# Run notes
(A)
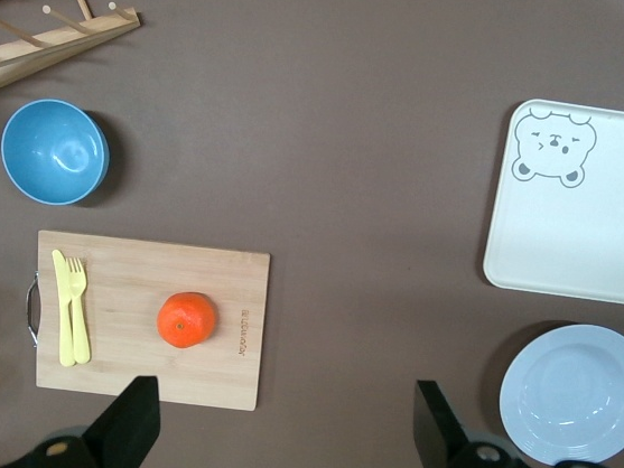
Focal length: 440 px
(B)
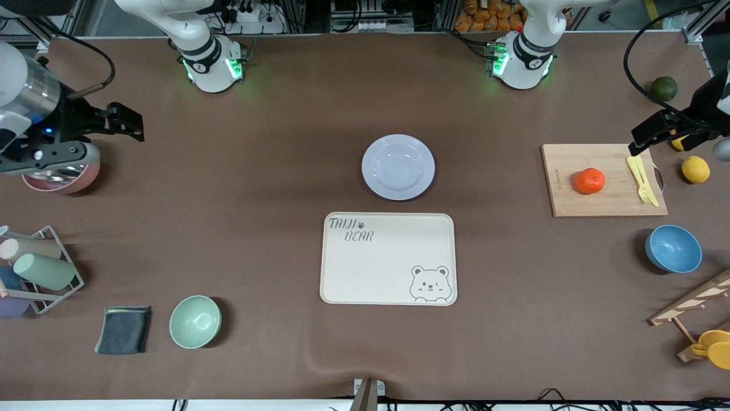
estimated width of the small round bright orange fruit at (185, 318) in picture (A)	80 millimeters
